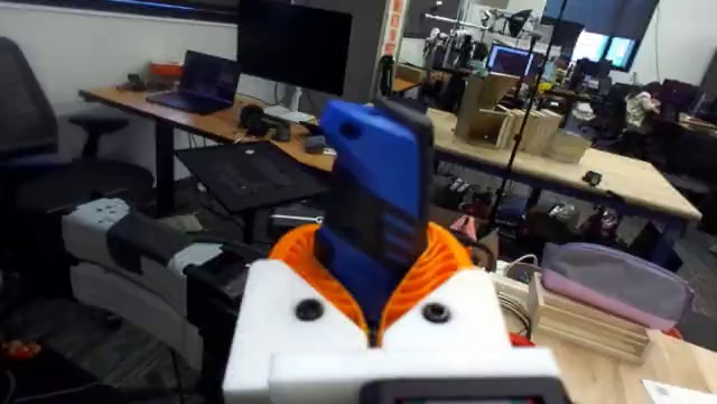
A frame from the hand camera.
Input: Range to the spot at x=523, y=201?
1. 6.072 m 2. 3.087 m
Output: 2.
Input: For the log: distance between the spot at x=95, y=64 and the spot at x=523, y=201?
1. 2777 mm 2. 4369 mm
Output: 1.
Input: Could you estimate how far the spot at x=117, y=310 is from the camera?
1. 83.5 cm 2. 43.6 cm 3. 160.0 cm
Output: 2.
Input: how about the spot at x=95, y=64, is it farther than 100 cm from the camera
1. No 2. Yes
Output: 2.
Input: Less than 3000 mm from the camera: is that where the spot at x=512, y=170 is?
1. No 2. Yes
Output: 2.
